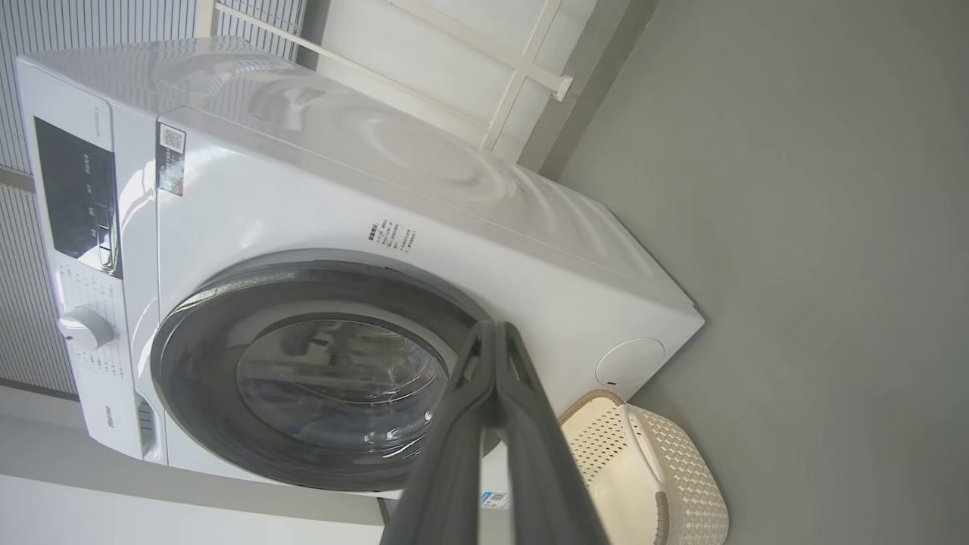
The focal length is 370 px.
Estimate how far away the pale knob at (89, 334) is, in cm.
44.2
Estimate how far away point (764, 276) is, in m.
0.497
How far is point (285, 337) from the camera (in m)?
0.475
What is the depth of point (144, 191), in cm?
36.0
